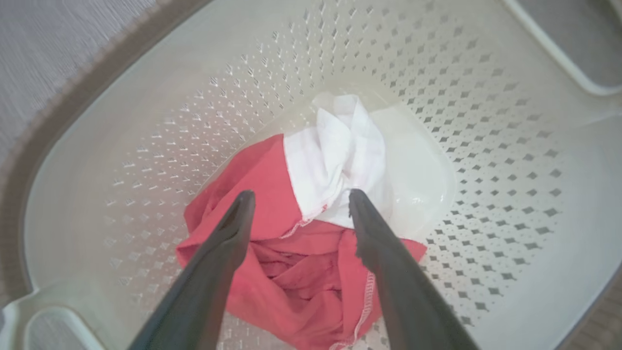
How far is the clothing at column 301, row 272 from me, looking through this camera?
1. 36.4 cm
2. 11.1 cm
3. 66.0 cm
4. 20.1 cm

4

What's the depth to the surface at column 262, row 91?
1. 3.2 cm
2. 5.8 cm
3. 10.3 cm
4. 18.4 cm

4

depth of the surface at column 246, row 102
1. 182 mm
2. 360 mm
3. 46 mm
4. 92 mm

1

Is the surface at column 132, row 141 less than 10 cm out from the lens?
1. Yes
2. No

2

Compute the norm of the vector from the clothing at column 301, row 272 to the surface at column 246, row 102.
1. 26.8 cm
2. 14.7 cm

2

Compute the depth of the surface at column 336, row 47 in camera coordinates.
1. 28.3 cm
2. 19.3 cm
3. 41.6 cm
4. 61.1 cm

2

